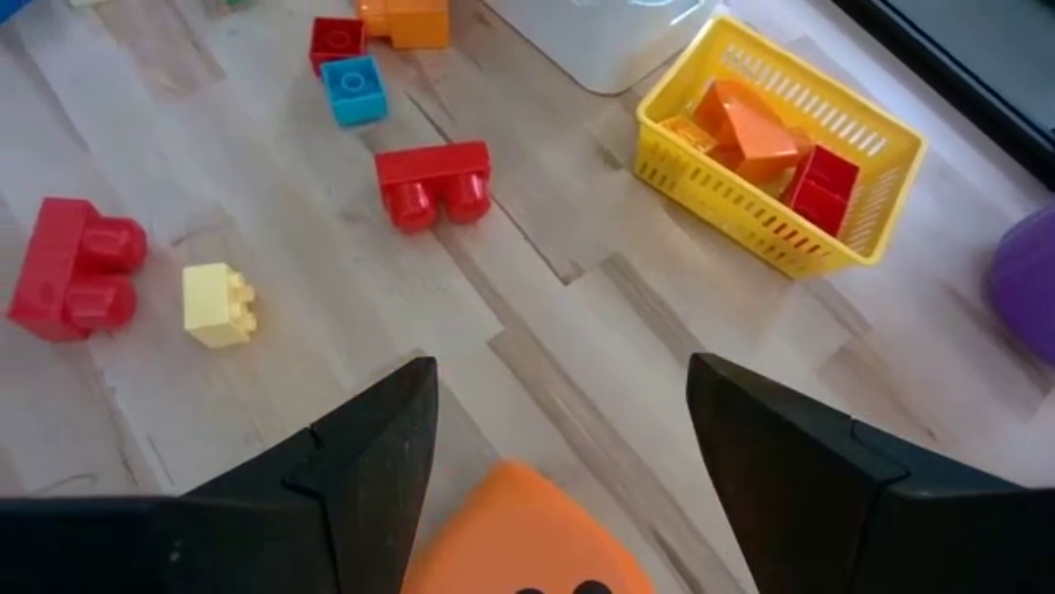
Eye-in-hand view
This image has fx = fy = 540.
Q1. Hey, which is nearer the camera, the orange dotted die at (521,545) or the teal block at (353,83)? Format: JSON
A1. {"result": "orange dotted die"}

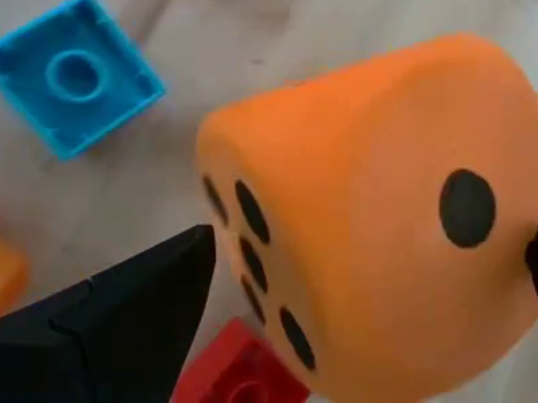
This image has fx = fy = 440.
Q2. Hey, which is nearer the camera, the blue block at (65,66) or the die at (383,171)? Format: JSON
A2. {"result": "die"}

